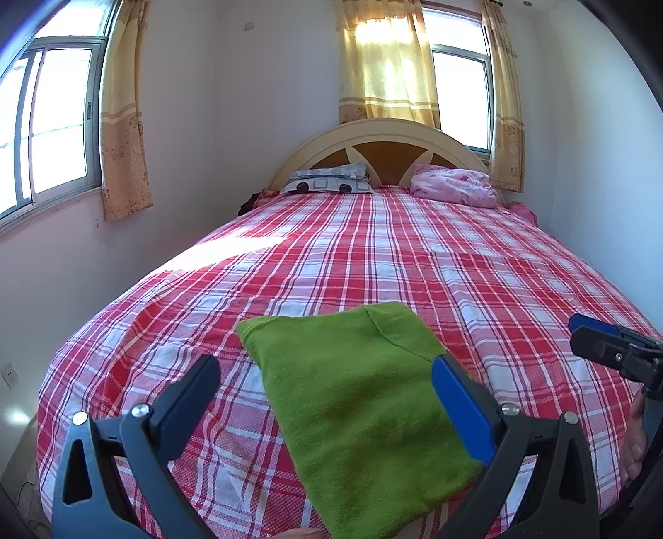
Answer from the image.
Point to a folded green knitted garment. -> column 356, row 398
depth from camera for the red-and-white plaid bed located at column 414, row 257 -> Roughly 608 mm.
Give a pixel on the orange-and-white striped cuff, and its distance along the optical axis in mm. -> I can't tell, because I don't see any orange-and-white striped cuff.
